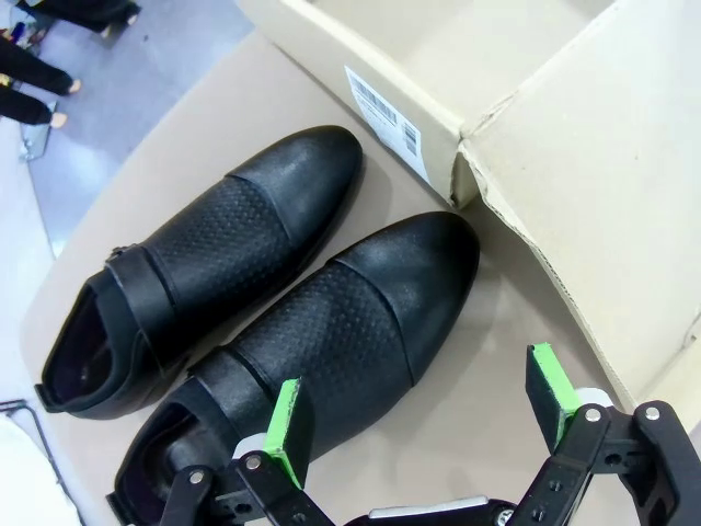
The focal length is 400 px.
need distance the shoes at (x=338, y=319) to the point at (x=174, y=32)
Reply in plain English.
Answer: Around 192.7 cm, point to point.
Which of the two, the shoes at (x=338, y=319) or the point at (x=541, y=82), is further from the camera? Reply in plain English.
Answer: The shoes at (x=338, y=319) is the more distant one.
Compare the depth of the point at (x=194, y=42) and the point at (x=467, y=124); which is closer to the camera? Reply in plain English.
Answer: The point at (x=467, y=124) is nearer the lens.
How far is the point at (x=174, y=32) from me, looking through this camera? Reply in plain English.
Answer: Depth: 151.3 cm.
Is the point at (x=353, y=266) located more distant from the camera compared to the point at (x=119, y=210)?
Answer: nope
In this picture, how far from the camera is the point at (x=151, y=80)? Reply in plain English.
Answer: 151.1 cm.
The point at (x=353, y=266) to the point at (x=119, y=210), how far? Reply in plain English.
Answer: My estimate is 23.9 cm.
